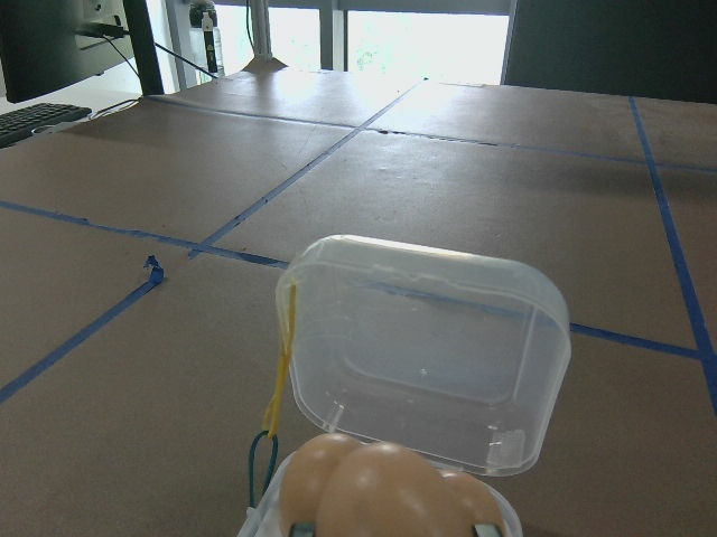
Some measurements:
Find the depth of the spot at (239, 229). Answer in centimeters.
49.7
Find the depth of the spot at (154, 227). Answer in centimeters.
50.0
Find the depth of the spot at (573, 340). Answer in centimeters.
35.9
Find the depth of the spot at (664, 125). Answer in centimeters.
82.3
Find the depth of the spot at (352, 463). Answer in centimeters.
16.6
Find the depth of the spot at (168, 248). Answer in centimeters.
46.3
